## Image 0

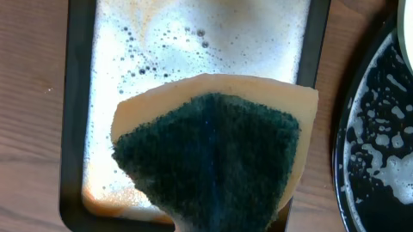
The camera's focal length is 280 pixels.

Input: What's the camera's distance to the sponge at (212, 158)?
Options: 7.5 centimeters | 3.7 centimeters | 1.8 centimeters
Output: 7.5 centimeters
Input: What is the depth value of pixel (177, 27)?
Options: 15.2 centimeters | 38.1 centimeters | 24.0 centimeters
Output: 24.0 centimeters
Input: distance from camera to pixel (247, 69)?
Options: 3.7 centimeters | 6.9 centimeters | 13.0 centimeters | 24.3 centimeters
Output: 24.3 centimeters
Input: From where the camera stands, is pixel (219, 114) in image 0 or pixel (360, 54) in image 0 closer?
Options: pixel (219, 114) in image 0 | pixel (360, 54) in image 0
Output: pixel (219, 114) in image 0
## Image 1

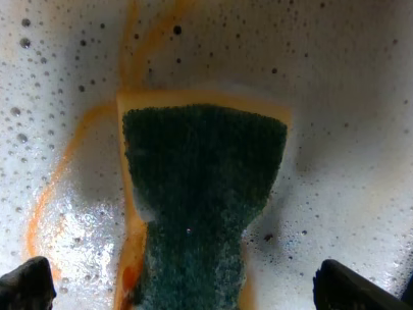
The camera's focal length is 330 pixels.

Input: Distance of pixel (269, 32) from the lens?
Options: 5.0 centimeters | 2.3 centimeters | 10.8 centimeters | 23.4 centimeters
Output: 10.8 centimeters
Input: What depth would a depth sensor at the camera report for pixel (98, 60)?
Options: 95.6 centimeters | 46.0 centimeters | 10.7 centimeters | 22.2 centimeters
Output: 10.7 centimeters
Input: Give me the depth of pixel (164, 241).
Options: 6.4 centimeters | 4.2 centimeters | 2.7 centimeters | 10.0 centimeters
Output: 10.0 centimeters
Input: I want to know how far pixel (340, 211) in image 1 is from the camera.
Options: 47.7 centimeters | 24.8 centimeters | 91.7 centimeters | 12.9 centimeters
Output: 12.9 centimeters
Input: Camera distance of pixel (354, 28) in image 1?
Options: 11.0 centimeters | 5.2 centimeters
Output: 11.0 centimeters
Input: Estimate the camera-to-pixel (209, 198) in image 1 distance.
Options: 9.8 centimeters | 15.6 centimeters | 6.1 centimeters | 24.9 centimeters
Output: 9.8 centimeters
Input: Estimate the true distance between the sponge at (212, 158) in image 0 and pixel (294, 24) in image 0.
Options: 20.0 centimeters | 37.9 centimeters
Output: 20.0 centimeters
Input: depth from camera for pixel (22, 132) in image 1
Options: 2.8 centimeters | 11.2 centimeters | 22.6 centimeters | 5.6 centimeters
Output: 11.2 centimeters
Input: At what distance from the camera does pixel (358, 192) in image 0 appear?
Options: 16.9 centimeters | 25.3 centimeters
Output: 25.3 centimeters
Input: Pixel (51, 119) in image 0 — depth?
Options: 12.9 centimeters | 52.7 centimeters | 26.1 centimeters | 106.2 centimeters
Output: 26.1 centimeters
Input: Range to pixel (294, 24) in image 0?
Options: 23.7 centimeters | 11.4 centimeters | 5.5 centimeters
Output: 23.7 centimeters
